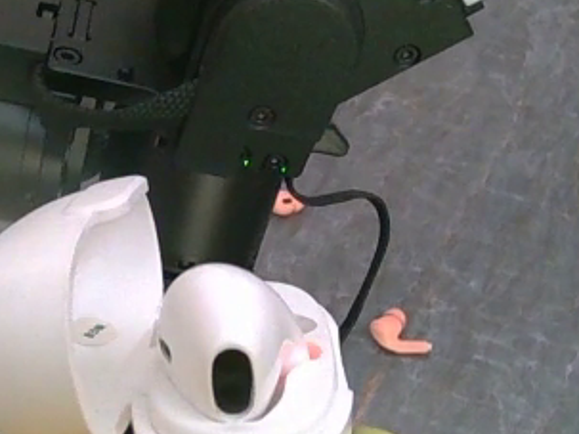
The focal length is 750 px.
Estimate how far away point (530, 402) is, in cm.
36.9
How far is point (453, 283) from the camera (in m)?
0.423
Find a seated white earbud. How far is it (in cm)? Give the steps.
Location: (226, 327)
Edge pixels: (190, 403), (253, 276)
Size in pixels = √((253 - 190)² + (403 - 276)²) = 142 px
Physical size ≈ 1.3 cm
Distance from the camera = focal length × physical size / size in pixels = 750 × 1.3 / 142 = 6.9 cm
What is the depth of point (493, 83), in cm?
54.5
